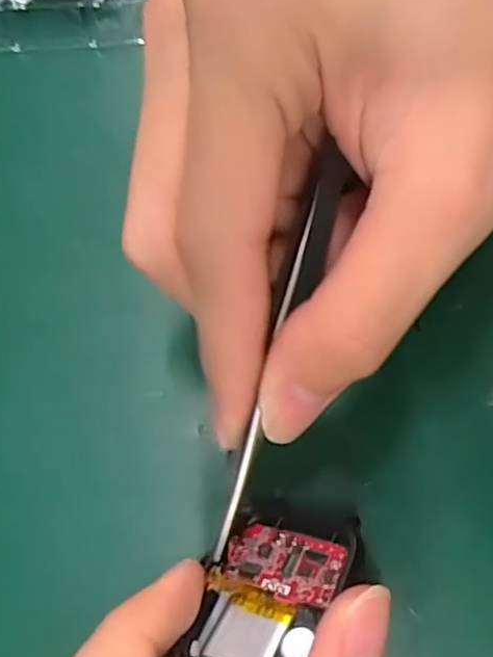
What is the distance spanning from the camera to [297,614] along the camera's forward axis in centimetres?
13.0

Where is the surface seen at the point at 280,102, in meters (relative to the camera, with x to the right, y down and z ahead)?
(0.008, -0.043, 0.121)

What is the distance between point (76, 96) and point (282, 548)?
0.183 metres

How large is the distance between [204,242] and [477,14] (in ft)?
0.263

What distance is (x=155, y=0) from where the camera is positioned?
5.55 inches

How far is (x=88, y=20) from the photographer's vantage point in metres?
0.225

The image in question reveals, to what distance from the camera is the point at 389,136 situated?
0.416 feet

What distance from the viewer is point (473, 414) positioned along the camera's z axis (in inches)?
6.40

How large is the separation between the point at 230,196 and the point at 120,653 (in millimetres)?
90

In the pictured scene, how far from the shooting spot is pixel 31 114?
0.248m

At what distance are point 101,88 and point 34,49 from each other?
2.3cm

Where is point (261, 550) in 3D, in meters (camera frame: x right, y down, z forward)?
(0.005, 0.055, 0.145)

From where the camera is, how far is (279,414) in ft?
0.454

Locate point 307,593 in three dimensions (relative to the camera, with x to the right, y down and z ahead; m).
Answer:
(0.015, 0.061, 0.133)

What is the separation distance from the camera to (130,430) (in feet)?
1.032

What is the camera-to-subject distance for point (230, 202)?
124 mm

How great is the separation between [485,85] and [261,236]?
5.8 centimetres
